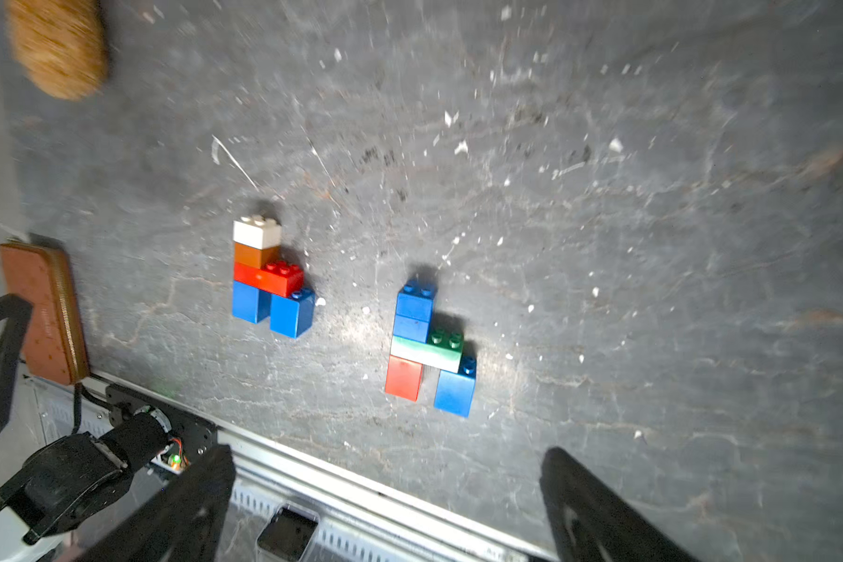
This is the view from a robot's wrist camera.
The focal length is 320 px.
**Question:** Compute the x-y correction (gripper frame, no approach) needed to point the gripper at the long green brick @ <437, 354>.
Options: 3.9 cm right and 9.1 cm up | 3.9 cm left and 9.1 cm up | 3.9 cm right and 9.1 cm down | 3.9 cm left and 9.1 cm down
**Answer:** 3.9 cm right and 9.1 cm down

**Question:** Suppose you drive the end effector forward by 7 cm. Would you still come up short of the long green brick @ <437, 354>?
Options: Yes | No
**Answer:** Yes

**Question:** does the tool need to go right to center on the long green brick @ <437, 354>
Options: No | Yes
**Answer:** Yes

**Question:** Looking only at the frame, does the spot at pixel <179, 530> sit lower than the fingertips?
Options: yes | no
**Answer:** yes

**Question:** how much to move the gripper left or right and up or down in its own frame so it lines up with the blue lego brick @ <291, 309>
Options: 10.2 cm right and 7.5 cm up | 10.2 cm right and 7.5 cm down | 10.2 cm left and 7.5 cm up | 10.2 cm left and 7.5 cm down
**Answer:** 10.2 cm left and 7.5 cm down

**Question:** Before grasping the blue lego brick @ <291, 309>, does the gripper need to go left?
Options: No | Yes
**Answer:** Yes

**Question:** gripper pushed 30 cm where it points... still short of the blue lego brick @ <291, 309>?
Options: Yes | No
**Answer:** No

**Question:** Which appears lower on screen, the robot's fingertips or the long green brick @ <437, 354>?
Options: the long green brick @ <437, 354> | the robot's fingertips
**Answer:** the robot's fingertips

